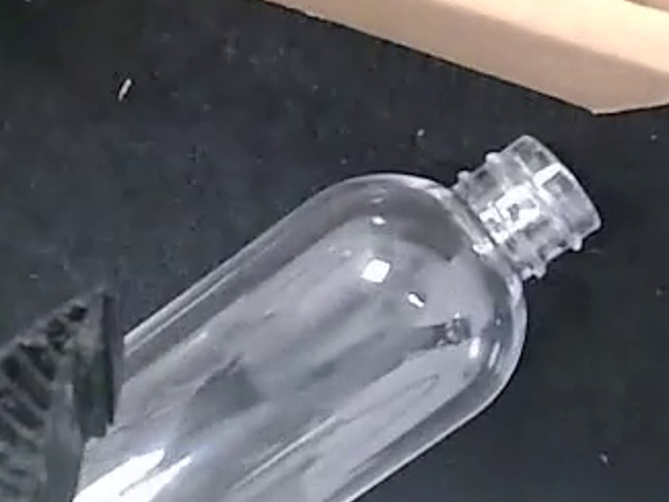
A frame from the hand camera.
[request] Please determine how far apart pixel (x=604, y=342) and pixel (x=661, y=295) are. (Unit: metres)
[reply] 0.012 metres
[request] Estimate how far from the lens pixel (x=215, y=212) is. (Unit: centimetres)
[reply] 16.9 centimetres
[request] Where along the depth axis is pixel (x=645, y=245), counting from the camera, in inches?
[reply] 6.6 inches
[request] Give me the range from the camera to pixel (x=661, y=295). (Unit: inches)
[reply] 6.6 inches
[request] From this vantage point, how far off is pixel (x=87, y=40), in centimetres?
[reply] 16.7 centimetres
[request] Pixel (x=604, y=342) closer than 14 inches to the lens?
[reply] yes
